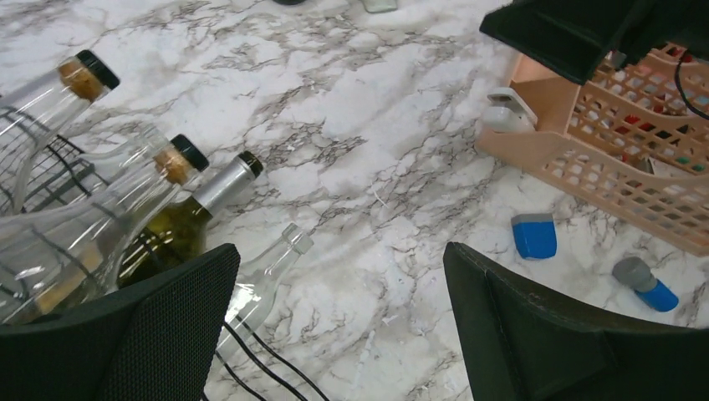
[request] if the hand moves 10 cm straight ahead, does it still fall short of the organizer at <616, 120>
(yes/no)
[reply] yes
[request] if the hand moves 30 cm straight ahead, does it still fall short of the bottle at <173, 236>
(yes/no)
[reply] no
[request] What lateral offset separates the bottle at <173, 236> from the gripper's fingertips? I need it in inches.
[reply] 6.1 in left
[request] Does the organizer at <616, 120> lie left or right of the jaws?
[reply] right
